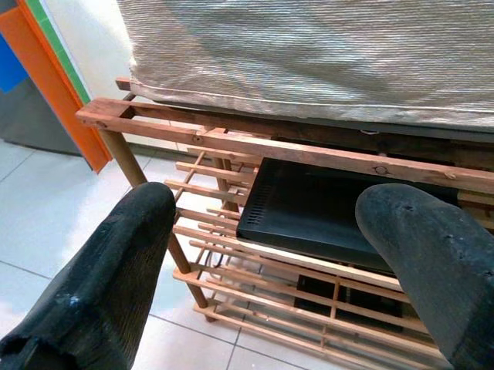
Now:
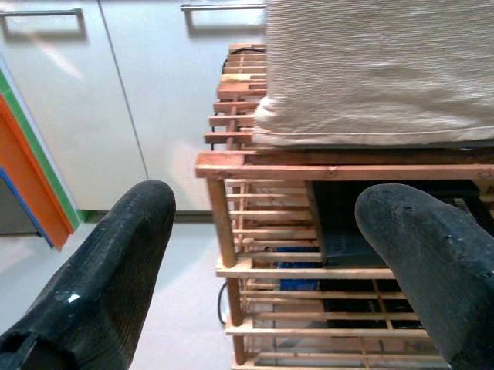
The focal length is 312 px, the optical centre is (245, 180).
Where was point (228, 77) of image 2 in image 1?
hidden
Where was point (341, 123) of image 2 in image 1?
[201, 81]
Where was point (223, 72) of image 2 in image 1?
hidden
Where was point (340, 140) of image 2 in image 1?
[207, 101]
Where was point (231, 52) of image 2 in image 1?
out of view
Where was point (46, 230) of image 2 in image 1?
[86, 154]
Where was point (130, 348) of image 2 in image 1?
on the gripper
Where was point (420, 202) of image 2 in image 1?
on the gripper
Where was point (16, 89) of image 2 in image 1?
[55, 20]
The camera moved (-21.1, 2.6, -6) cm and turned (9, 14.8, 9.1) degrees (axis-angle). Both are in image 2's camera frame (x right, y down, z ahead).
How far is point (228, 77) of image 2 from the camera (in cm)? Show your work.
Match in image 1: hidden, so can't triangulate
Estimated depth ≈ 55.7 cm
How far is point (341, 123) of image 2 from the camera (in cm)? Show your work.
Match in image 1: (201, 81)
Lens distortion: small
Without the rotation = (201, 81) rotated by (-9, -14.8, -9.1) degrees = (105, 142)
Shift in x = 105 − 341 = -236 px
Pixels from centre = 105 − 245 = -140 px
Depth = (focal length × move right − pixels from centre × move ahead) ÷ shift = (312 × (-21.1) − (-140) × (-6)) ÷ (-236) = (-6583.2 − 840) ÷ (-236) = -7423.2 ÷ (-236) = 31.5 cm
